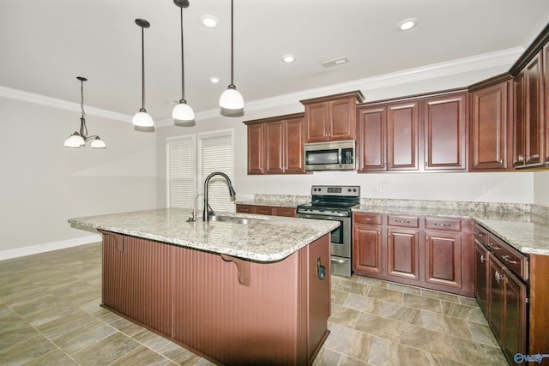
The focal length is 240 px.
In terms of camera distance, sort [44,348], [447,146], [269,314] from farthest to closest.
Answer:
[447,146], [44,348], [269,314]

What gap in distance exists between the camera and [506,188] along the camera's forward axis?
2916mm

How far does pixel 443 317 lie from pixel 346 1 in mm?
3039

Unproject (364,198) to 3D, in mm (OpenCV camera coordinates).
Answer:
(1404, 242, 3775)

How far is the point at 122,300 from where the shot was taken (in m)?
2.31

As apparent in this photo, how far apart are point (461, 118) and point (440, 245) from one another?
60.8 inches

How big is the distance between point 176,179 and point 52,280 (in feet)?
10.5

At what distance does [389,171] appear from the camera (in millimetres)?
3357

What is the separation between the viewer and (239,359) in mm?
1620

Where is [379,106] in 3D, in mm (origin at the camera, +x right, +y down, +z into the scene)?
(1463, -1063, 3357)

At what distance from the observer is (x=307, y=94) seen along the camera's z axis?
4.26 m

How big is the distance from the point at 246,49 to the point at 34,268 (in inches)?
175

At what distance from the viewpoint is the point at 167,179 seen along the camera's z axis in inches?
242

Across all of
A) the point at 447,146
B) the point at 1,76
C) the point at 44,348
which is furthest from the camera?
the point at 1,76

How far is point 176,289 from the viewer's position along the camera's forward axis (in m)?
1.90

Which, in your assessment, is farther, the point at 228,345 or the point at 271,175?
the point at 271,175

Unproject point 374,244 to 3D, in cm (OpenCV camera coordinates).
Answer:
(129, 80, 312)

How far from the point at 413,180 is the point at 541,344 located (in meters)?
2.30

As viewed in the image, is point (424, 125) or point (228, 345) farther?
point (424, 125)

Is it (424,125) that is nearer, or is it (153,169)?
(424,125)

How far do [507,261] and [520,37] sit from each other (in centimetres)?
252

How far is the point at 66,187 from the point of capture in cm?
470

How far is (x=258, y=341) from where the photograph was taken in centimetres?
157
